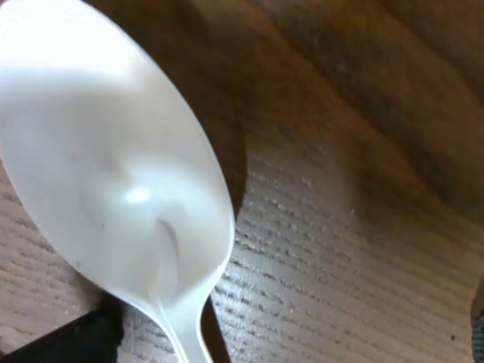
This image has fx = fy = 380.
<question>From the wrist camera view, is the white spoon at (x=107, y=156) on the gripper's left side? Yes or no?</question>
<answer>yes</answer>
